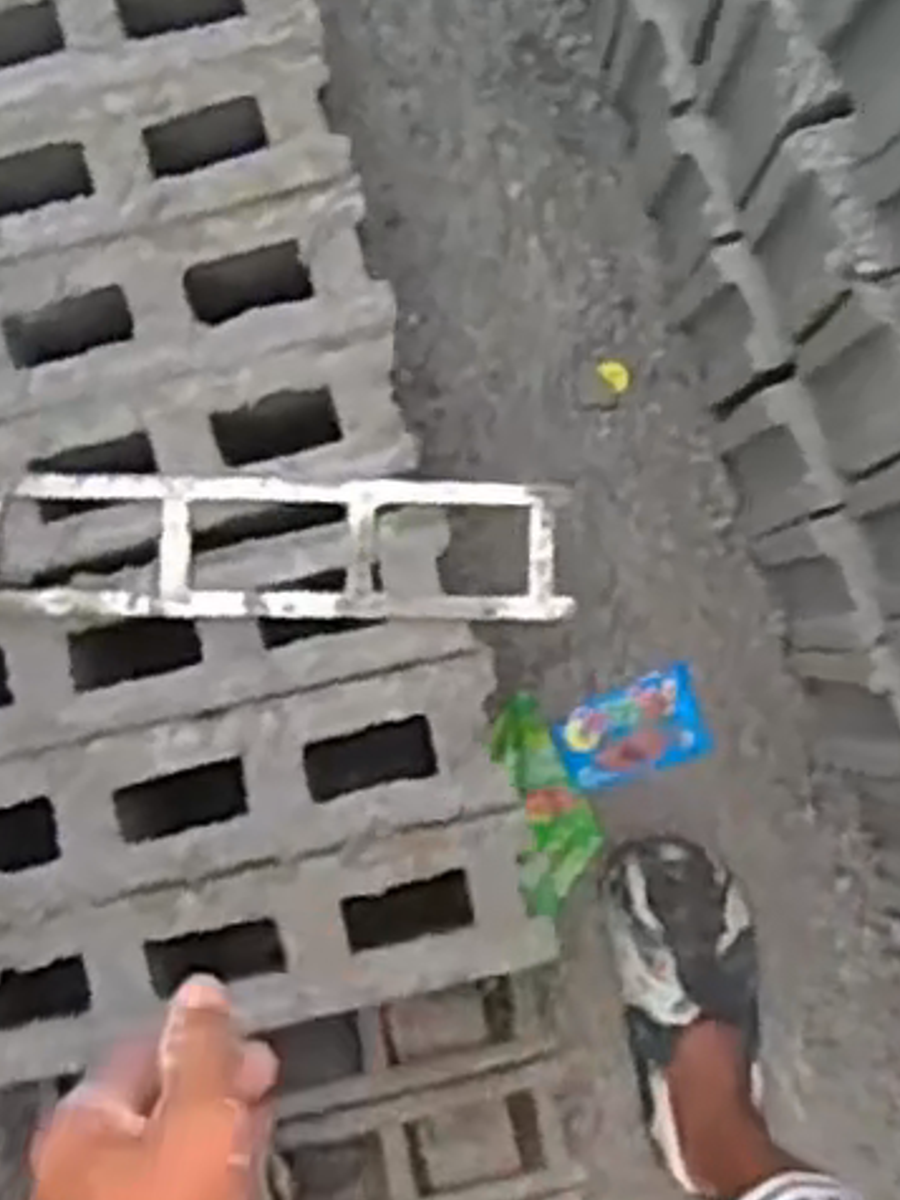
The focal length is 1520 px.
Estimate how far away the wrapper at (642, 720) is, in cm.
121.4
